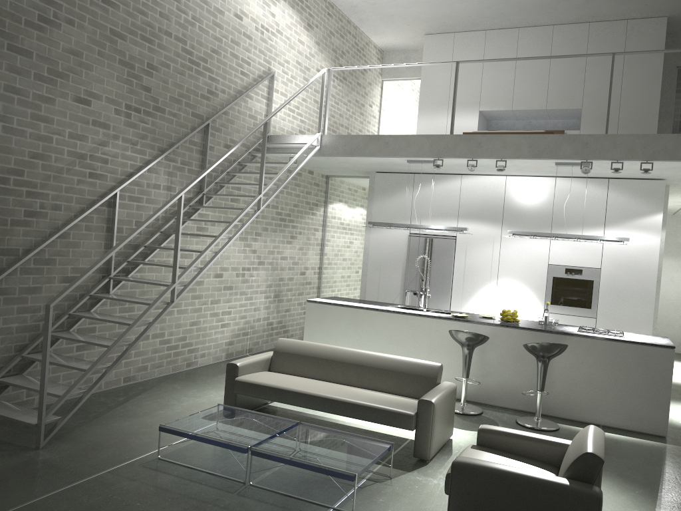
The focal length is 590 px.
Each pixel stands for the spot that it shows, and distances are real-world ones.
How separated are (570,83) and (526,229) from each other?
11.4 ft

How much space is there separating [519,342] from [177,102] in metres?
4.91

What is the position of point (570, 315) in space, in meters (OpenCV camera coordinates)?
(3.29, 0.86, 8.41)

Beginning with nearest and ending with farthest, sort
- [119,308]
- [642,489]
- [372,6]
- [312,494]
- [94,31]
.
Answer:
[312,494] → [642,489] → [94,31] → [119,308] → [372,6]

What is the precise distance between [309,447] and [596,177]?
6.08 m

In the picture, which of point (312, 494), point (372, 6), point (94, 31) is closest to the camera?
point (312, 494)

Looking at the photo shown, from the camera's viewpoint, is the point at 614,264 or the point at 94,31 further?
the point at 614,264

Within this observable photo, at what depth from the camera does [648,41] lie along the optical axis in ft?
32.7

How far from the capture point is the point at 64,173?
18.5 feet

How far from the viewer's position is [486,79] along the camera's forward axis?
1106 cm

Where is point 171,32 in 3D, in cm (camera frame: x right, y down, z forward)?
(-195, -257, 679)

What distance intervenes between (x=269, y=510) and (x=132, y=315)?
3.46 meters

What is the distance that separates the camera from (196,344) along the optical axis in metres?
7.69

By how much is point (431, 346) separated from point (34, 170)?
4.75 metres

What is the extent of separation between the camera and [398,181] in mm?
9515

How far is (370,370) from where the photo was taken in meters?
5.79

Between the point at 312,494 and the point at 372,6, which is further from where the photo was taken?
the point at 372,6

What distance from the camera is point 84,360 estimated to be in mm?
5295

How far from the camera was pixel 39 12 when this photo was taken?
5260 millimetres

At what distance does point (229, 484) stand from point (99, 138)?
3.72 meters

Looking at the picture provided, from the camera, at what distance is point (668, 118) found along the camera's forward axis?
10523mm

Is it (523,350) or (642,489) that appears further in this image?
(523,350)

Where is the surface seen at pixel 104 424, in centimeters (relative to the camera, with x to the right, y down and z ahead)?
(-210, 150, 524)
